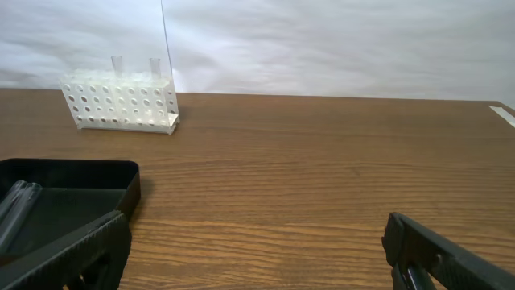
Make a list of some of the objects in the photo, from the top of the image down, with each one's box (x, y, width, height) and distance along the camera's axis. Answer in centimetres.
1. white test tube rack: [60, 56, 119, 79], 44.6 cm
2. clear test tube: [150, 58, 11, 21], 57.8 cm
3. black plastic tray: [0, 159, 141, 98], 33.7 cm

